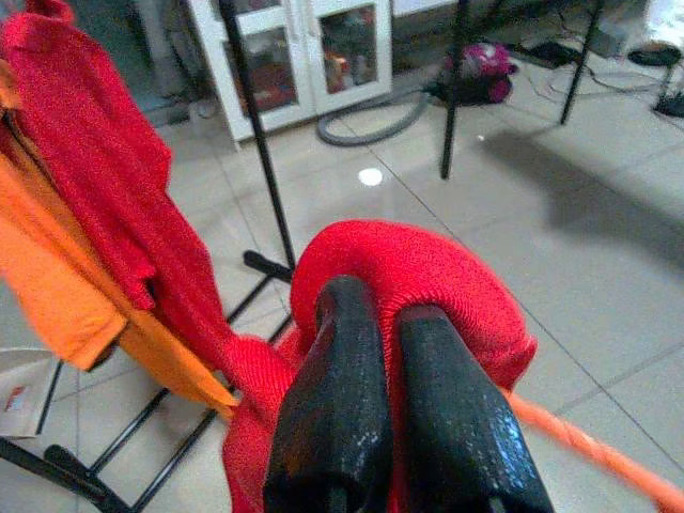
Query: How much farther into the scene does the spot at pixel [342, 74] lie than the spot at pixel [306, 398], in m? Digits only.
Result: 1.389
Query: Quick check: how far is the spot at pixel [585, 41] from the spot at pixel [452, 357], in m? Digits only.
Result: 1.454
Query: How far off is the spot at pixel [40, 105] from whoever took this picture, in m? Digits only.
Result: 0.433
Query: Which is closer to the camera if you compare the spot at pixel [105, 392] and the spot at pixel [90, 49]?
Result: spot at pixel [90, 49]
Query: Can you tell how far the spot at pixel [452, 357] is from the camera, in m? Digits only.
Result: 0.067
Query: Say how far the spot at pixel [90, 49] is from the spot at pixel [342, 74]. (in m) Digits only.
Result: 1.020
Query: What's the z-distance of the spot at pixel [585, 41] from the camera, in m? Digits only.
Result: 1.205
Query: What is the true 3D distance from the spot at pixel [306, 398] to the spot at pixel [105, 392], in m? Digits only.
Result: 1.050
